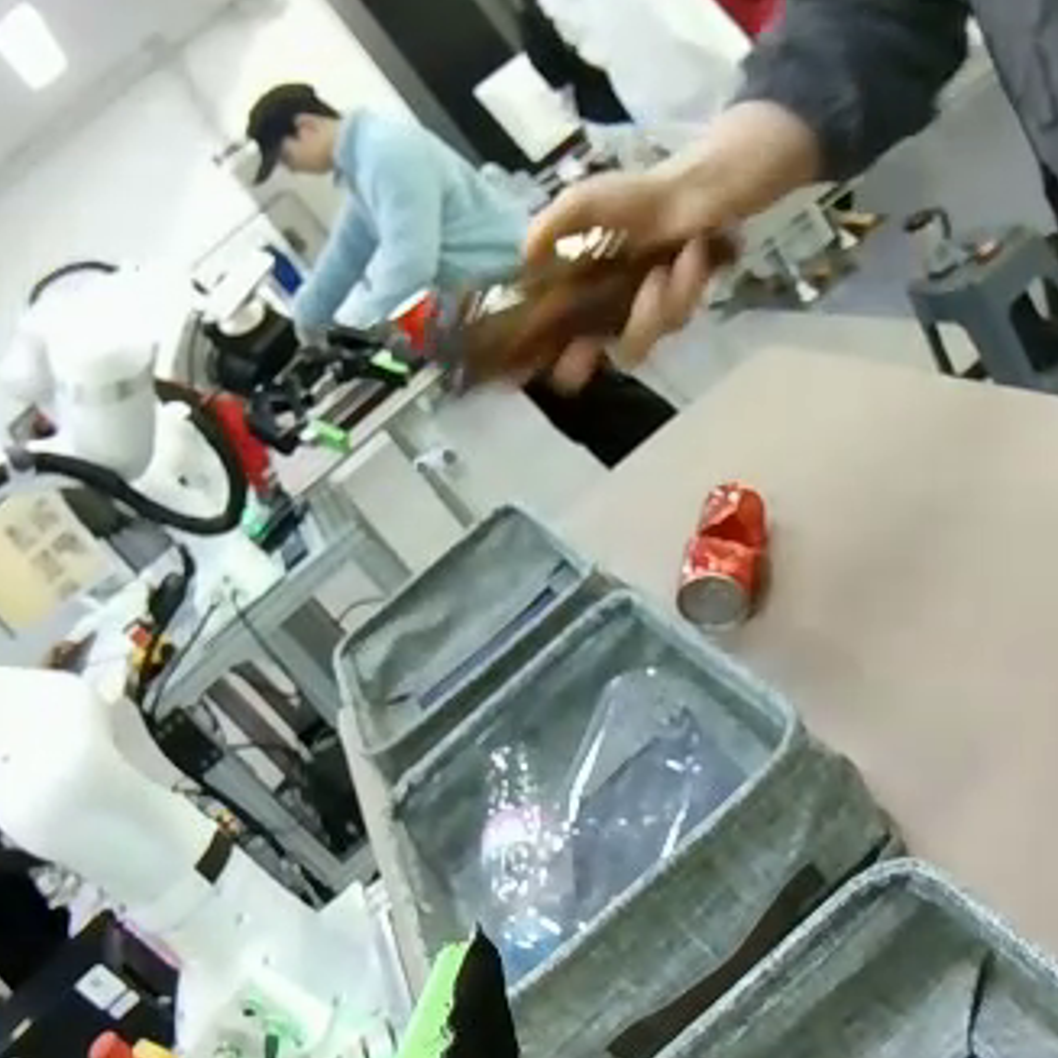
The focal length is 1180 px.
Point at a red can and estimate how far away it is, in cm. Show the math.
Location: (729, 545)
Edges: (686, 547), (765, 567)
Span in the image = √((765 - 686)² + (567 - 547)²) = 81 px
Actual span ≈ 5.7 cm
Depth = focal length × actual span / span in the image = 1180 × 5.7 / 81 = 83.0 cm
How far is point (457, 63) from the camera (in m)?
5.52
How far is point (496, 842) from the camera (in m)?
0.69
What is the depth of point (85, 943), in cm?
230.3
